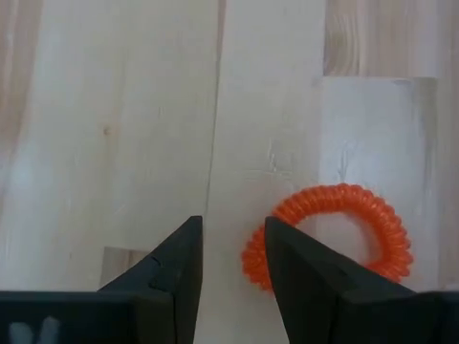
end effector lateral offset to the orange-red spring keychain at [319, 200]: 3.2 centimeters to the right
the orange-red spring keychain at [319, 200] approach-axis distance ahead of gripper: 1.0 centimeters
